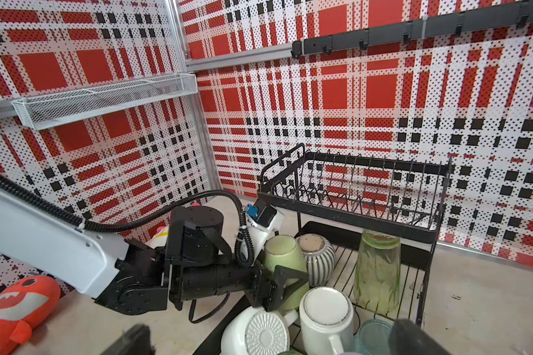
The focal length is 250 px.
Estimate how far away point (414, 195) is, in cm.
66.2
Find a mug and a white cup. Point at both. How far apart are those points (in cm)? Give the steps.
Mug: pixel (282, 253), depth: about 41.1 cm
White cup: pixel (327, 311), depth: about 38.1 cm
Gap in the image plane: about 10.2 cm
Depth gap = 41.1 - 38.1 = 3.0 cm
Total distance = sqrt(gap in the image plane^2 + depth gap^2) = sqrt(10.2^2 + 3.0^2) = 10.6 cm
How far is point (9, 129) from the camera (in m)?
0.545
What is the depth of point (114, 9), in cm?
68.9
